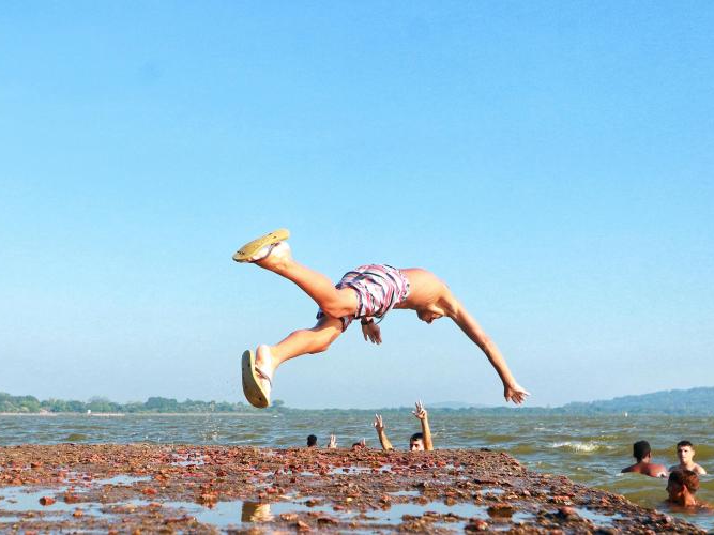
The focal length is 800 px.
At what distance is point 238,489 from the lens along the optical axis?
8.54 m

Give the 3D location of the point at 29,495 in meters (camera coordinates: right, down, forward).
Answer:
(-3.35, 2.34, 8.16)

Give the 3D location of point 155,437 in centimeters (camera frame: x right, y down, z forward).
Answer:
(-949, 800, 3767)

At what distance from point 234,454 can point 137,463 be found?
210cm

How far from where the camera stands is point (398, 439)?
35315 mm

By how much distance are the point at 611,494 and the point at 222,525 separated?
4.68 metres

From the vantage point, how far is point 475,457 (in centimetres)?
1253

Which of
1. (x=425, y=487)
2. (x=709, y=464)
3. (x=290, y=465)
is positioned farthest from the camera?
(x=709, y=464)

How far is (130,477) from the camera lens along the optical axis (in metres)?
9.91

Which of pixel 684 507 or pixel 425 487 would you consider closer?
pixel 425 487

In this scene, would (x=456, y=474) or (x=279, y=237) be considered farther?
(x=456, y=474)

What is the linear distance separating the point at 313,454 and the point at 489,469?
3.70m

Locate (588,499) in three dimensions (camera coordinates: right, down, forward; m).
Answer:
(2.44, 2.45, 8.43)

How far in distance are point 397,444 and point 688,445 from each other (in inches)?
615

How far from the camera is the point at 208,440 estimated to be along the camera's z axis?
32018 millimetres

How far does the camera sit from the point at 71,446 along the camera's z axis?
16.4 meters

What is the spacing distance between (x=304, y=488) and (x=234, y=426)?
163ft

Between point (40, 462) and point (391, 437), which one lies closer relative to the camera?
point (40, 462)

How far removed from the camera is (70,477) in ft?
32.2

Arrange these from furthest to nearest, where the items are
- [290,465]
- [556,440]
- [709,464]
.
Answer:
[556,440]
[709,464]
[290,465]

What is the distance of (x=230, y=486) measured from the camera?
29.0 ft

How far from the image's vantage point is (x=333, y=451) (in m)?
14.2

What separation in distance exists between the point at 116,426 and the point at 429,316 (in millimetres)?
54643
